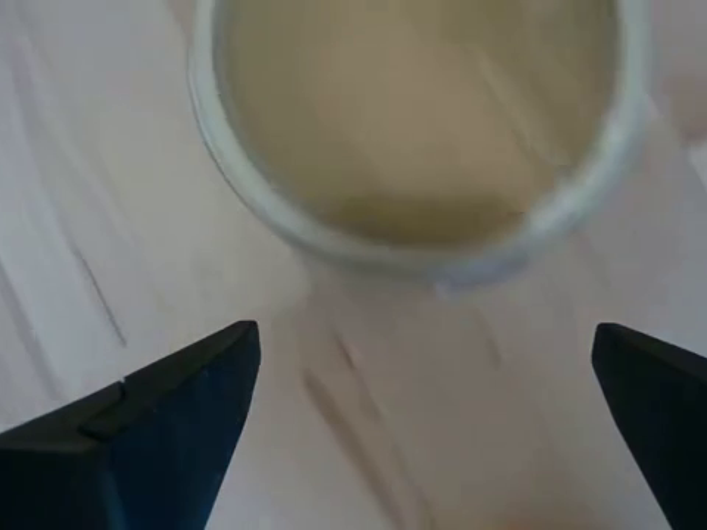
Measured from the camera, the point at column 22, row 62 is 7 inches away.
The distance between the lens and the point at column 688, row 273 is 6 inches.
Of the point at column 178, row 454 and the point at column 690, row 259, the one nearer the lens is the point at column 178, row 454.
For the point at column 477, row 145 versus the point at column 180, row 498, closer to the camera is the point at column 180, row 498.
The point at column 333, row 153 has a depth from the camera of 7 inches.
